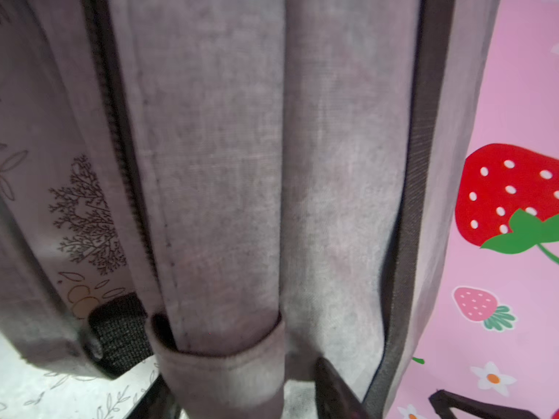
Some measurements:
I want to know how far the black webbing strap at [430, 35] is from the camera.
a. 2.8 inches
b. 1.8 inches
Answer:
a. 2.8 inches
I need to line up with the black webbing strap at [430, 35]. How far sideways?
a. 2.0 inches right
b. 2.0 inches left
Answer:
a. 2.0 inches right
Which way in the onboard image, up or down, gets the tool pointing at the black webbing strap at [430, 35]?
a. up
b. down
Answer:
a. up
